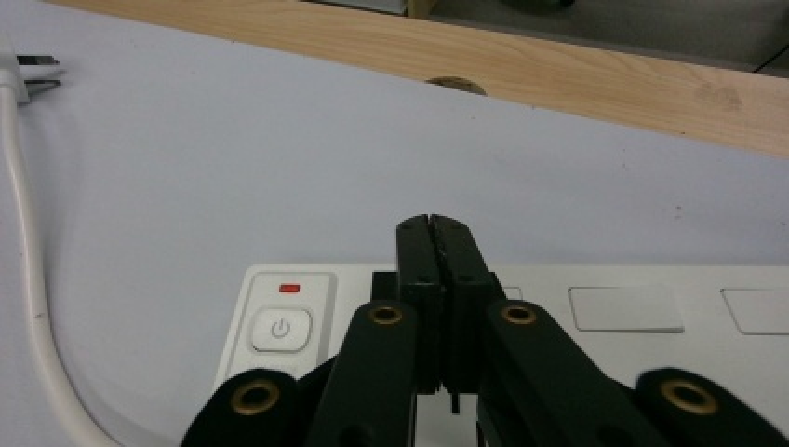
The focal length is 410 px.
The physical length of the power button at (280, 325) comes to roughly 18 millimetres.
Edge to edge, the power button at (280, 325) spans 13 millimetres.
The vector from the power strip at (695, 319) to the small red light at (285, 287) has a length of 123 millimetres.
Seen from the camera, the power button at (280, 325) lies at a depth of 124 millimetres.
